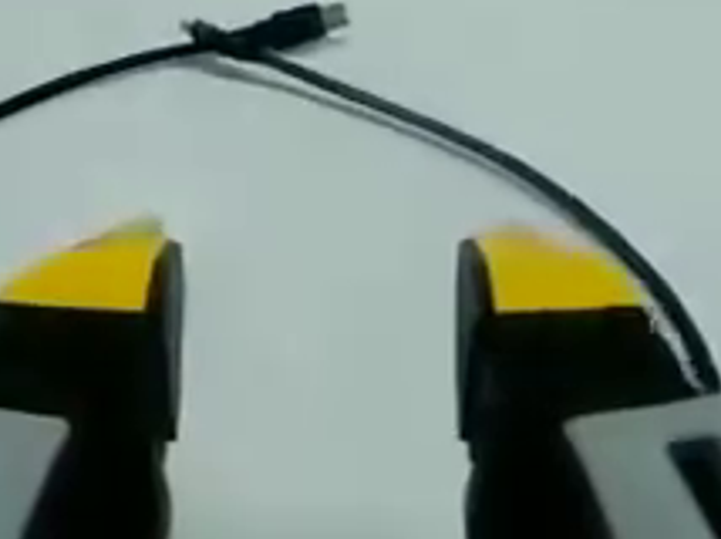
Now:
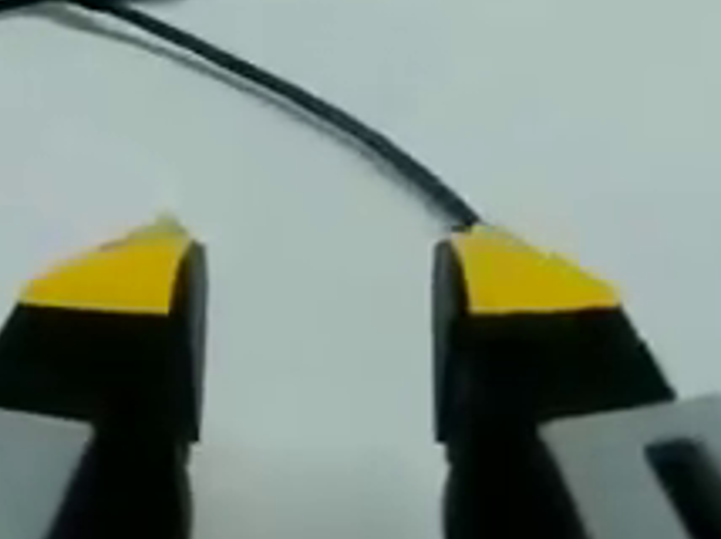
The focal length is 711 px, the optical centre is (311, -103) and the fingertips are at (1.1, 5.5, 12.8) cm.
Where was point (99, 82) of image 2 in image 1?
[260, 125]
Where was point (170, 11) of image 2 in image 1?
[314, 62]
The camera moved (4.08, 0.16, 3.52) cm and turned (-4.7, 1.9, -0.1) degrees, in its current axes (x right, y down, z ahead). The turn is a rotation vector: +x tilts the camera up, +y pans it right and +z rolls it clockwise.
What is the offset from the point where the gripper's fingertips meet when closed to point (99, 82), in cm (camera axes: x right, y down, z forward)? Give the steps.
Same point in image 1: (260, 125)
Lens distortion: too large to triangulate
Depth by eye ≈ 23.5 cm
Right of the camera ≈ -7.4 cm
Down from the camera ≈ 6.5 cm
From the fingertips = (right, down, depth) − fingertips = (-7.4, 6.5, 23.5) − (1.1, 5.5, 12.8) = (-8.5, 1.0, 10.7) cm
Between the fingers? no
